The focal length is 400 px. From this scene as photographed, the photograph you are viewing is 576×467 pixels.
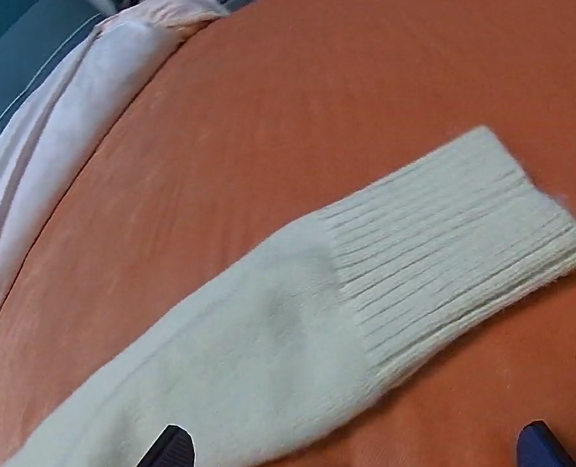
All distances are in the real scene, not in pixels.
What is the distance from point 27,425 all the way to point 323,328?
14.72 inches

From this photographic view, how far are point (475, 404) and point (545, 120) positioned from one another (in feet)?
0.492

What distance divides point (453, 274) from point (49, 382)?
384 mm

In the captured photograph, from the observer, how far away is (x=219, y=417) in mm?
152

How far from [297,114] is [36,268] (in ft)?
1.908

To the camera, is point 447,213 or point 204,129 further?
point 204,129

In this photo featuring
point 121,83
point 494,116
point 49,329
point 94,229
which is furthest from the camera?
point 121,83

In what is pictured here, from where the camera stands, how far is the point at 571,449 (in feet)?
0.280

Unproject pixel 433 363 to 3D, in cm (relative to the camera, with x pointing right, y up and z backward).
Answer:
(5.2, -4.6, -13.2)

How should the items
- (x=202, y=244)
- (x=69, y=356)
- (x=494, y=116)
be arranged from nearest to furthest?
(x=494, y=116)
(x=202, y=244)
(x=69, y=356)

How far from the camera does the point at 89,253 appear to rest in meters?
0.448

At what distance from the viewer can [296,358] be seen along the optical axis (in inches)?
5.92

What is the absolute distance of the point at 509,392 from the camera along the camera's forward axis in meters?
0.110

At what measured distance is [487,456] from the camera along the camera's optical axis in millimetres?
101

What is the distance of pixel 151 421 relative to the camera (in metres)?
0.167

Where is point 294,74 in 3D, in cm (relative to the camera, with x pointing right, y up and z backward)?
(0.2, 16.2, -38.9)

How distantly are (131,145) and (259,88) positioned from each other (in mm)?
316

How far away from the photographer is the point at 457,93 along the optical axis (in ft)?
0.737

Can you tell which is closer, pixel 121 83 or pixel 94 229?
pixel 94 229

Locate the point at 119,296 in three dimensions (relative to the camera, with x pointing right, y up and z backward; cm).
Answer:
(-14.5, -4.7, -32.2)

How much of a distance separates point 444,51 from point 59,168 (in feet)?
2.829

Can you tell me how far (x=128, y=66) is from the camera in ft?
3.154

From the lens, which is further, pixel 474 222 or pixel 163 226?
pixel 163 226
